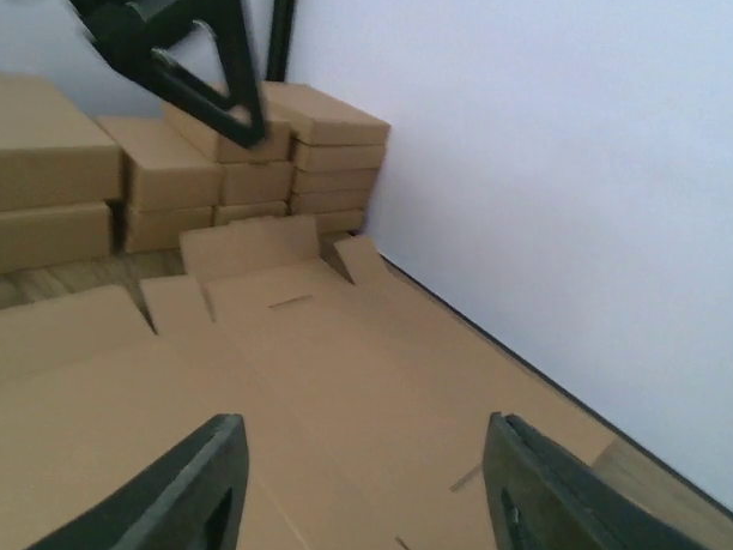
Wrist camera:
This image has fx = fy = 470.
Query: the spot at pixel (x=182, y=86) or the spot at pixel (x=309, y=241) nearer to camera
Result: spot at pixel (x=182, y=86)
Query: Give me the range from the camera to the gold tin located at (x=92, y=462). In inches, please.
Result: no gold tin in this image
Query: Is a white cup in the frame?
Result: no
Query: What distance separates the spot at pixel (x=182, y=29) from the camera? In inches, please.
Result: 8.0
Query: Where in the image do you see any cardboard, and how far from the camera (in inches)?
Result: (x=278, y=382), 16.2in
